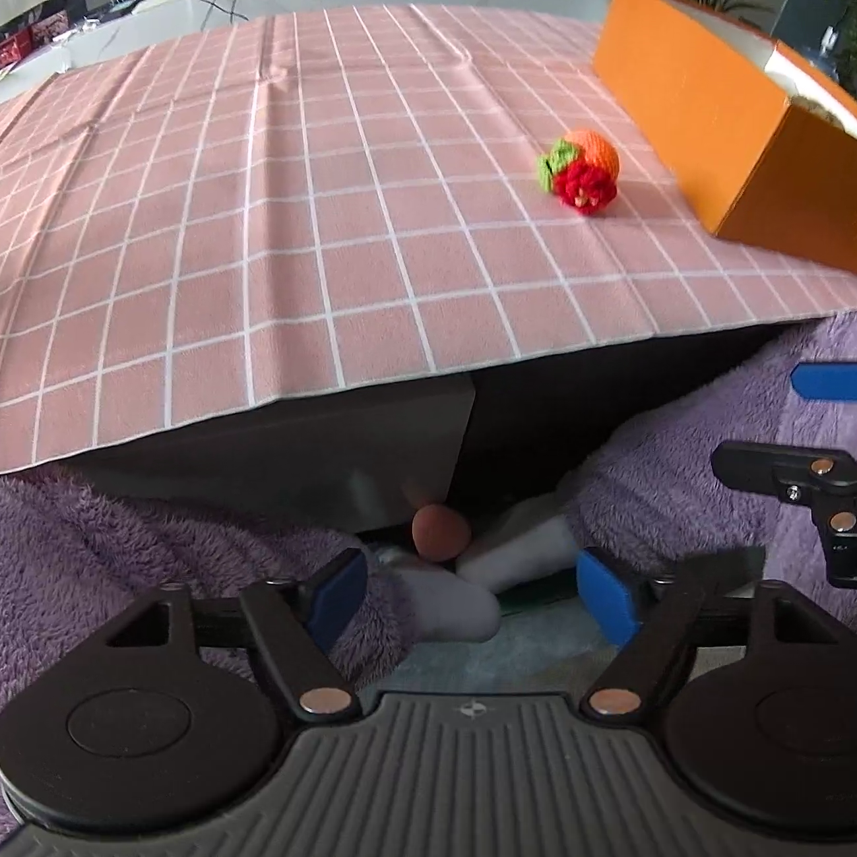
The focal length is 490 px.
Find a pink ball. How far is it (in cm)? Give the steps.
Pixel: (442, 534)
Edges: (413, 542), (467, 521)
Size in the image = √((467 − 413)² + (542 − 521)²) = 58 px
True size ≈ 5.2 cm
Depth = focal length × true size / size in the image = 490 × 5.2 / 58 = 43.9 cm
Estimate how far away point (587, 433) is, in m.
0.379
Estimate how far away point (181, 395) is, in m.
0.182
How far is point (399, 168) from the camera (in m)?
0.263
